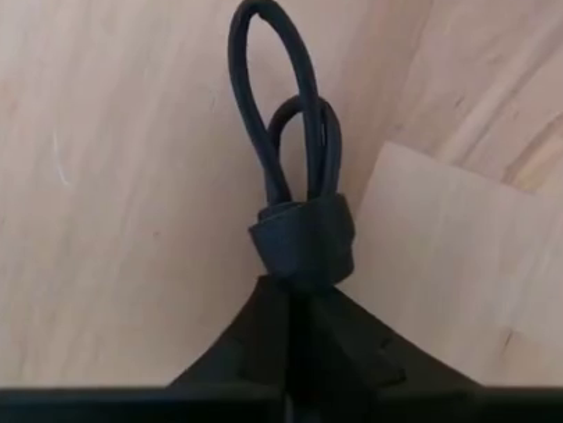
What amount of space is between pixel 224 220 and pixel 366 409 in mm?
50

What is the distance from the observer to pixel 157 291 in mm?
98

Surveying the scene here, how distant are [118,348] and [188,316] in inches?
0.69

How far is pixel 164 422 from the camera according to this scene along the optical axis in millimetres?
35

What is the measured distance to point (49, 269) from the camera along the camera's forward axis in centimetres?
9.5

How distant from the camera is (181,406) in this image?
0.03m

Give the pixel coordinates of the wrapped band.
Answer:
[303,235]

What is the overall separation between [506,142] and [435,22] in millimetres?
30

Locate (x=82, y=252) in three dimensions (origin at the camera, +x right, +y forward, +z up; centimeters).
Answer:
(-4.4, 9.6, -0.9)

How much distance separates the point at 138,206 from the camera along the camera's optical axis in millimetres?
96

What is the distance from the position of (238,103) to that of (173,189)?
0.02 meters

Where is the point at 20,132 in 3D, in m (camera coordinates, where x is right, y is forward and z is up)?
(-0.055, 0.091, 0.016)

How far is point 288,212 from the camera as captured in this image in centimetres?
8.9

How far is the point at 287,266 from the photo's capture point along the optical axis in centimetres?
9.2

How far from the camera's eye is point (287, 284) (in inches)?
3.68
